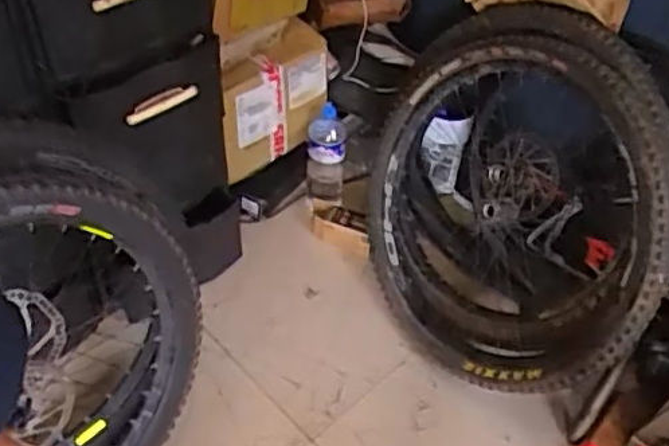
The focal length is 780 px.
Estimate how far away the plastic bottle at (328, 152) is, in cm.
182.1
